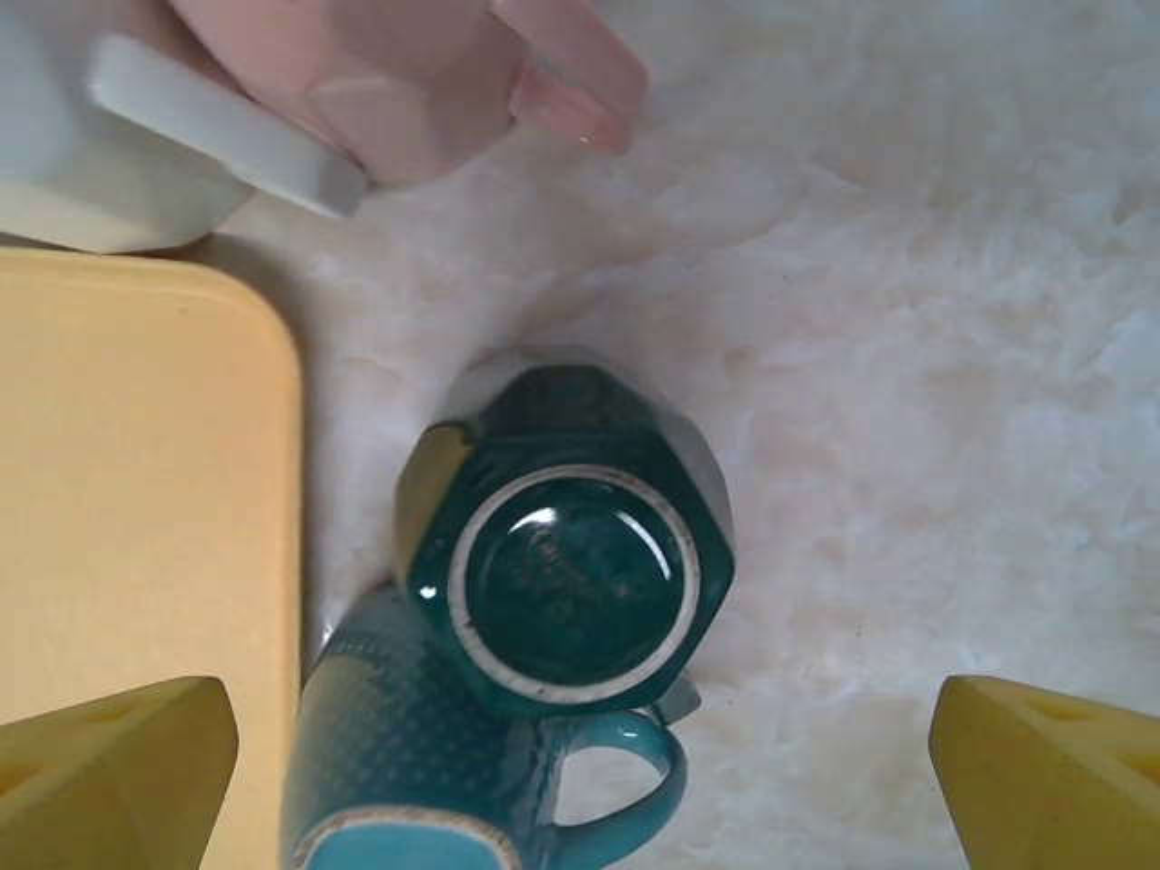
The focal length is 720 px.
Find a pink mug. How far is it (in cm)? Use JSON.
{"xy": [412, 86], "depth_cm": 15.0}
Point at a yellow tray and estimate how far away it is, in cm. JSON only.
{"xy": [151, 385], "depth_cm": 22.0}
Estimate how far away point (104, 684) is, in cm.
23.4
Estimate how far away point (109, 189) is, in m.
0.16
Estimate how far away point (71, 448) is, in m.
0.22
